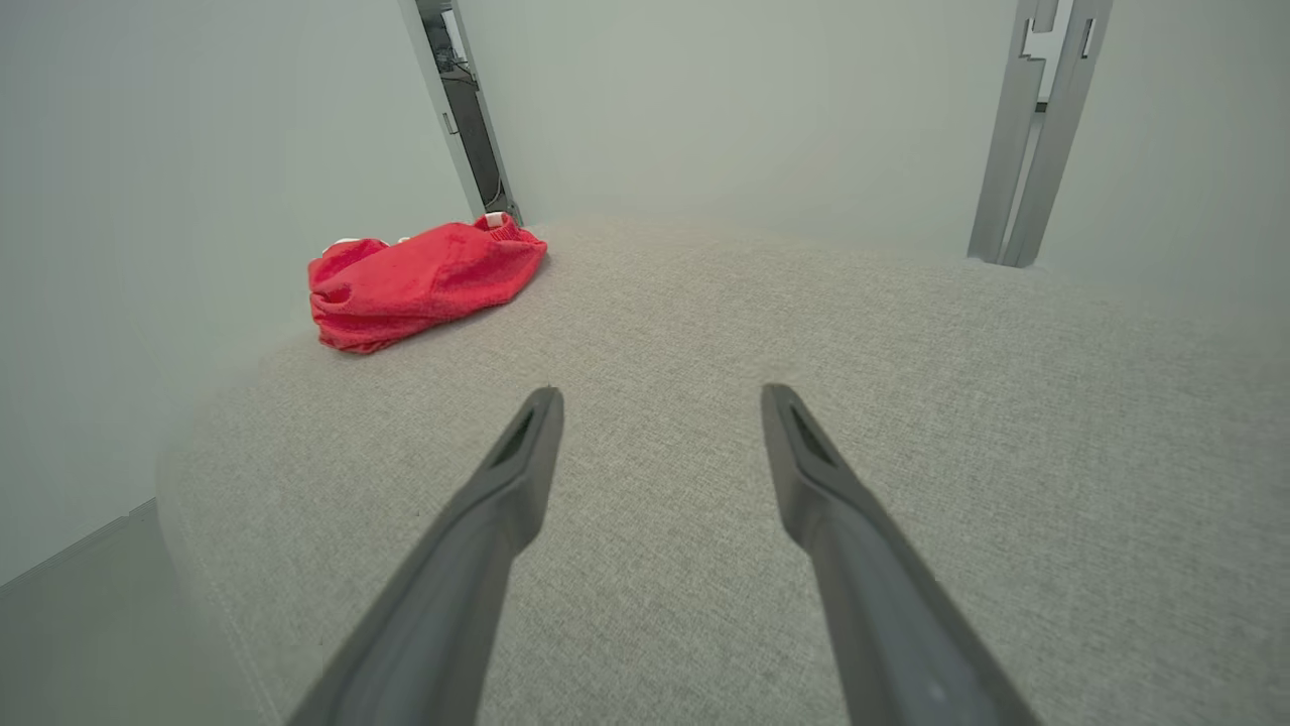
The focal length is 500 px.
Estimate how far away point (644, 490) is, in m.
0.23
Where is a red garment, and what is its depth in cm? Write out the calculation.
Position in the image: (387, 290)
Endpoints: (311, 306), (538, 263)
Apparent size = √((538 - 311)² + (306 - 263)²) = 231 px
Real size ≈ 18.2 cm
Distance from the camera = focal length · real size / apparent size = 500 · 18.2 / 231 = 39.4 cm
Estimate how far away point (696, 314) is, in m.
0.34
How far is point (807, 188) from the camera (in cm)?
74.0
